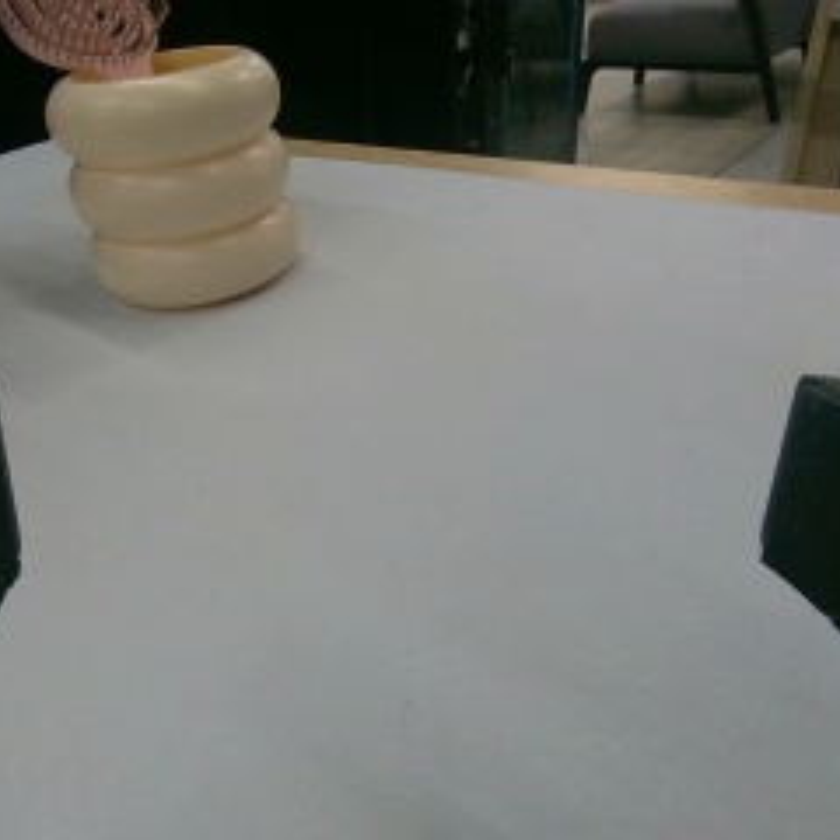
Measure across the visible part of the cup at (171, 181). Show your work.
Real span: about 9.6 cm
Edges: (75, 208), (284, 150)
Span in the image = sqrt((284 - 75)^2 + (208 - 150)^2) = 217 px
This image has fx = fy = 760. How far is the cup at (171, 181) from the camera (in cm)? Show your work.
Depth = focal length * real span / span in the image = 760 * 9.6 / 217 = 33.6 cm
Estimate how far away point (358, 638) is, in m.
0.181
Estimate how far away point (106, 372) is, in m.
0.310
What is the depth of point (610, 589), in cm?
18.4
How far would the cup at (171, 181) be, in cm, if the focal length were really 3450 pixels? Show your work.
Depth = focal length * real span / span in the image = 3450 * 9.6 / 217 = 152.6 cm
